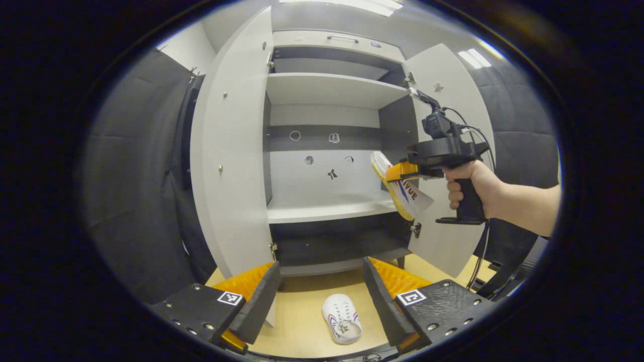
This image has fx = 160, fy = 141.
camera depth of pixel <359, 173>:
725 mm
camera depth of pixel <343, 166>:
706 mm
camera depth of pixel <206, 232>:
125 mm
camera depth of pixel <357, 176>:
725 mm
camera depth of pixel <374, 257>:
476 mm
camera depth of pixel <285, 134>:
640 mm
